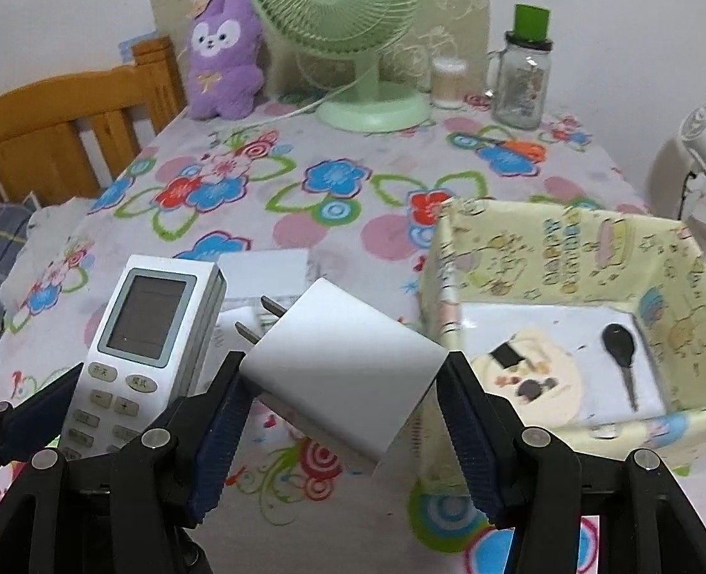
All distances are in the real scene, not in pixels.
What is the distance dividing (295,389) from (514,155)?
476 millimetres

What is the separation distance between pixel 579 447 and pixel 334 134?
19.24 inches

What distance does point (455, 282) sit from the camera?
19.0 cm

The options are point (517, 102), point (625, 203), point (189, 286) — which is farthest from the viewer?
point (517, 102)

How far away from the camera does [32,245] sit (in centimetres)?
48.3

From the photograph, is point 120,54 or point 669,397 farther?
point 120,54

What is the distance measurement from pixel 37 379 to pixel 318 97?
1.928 feet

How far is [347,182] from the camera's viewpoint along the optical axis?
43.4cm

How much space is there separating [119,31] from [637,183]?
1153mm

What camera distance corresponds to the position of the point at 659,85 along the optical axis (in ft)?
1.78

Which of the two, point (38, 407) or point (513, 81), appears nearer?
point (38, 407)

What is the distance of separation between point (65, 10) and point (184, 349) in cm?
84.6

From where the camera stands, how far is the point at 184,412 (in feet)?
0.29

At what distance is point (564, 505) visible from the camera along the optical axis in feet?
0.18

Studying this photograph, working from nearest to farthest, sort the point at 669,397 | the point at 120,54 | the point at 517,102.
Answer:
1. the point at 669,397
2. the point at 517,102
3. the point at 120,54

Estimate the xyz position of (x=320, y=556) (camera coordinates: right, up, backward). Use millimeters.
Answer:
(-17, -154, -187)

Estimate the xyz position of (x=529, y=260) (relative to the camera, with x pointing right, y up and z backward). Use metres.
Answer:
(0.122, 0.017, -0.253)

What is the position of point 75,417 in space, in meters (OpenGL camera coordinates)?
(-0.102, -0.051, -0.115)

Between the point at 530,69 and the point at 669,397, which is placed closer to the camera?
the point at 669,397

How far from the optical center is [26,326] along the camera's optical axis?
0.976 feet

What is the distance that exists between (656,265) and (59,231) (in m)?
0.76

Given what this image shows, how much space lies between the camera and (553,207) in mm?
229

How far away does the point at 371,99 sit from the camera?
54.4cm
